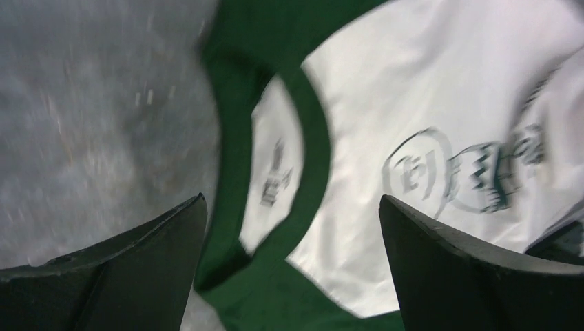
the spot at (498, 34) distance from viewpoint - 0.305 metres
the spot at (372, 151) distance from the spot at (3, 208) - 0.256 metres
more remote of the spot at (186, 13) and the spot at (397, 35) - the spot at (397, 35)
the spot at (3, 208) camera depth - 0.167 metres
